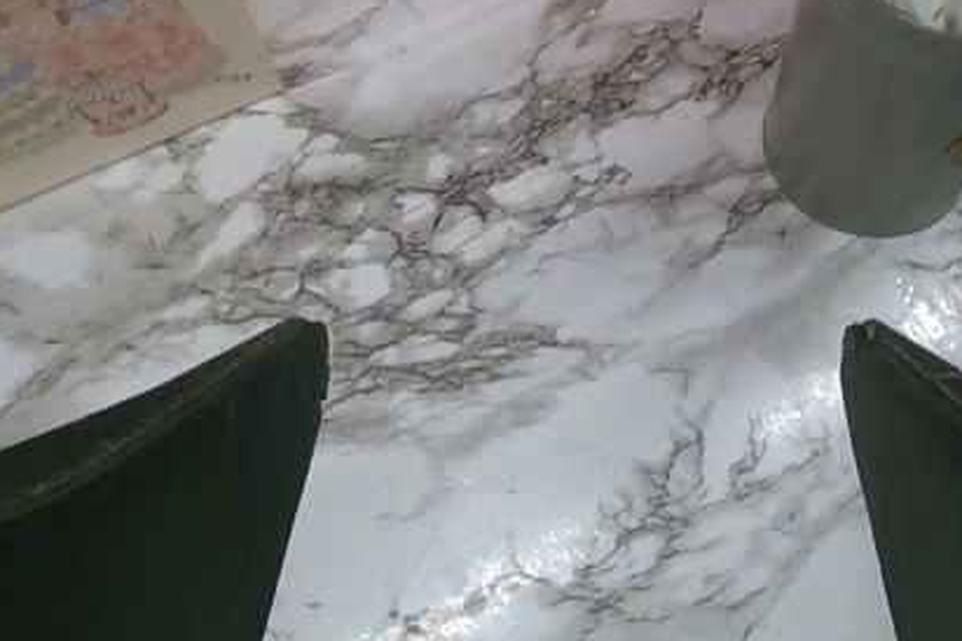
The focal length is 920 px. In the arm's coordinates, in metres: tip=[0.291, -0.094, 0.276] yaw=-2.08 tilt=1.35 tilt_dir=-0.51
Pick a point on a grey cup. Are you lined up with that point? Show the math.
Grey cup: pixel (890, 108)
Spot straight below the gripper: (606, 553)
Offset right in the image ≈ 0.109 m
Offset up in the image ≈ 0.146 m
Image right, in the arm's axes = (cos(yaw), sin(yaw)) = (cos(-2.08), sin(-2.08)) = (-0.487, -0.873)
Image up, in the arm's axes = (-sin(yaw), cos(yaw)) = (0.873, -0.487)
Move = offset right × image right + offset up × image up = 0.109 × (-0.487, -0.873) + 0.146 × (0.873, -0.487) = (0.074, -0.166) m
Target = tip + move = (0.291, -0.094) + (0.074, -0.166) = (0.365, -0.260) m
Distance to move = √(0.074² + (-0.166)²) = 0.182 m
Lined up (within 0.02 m)? 0.182 ≥ 0.02, so no
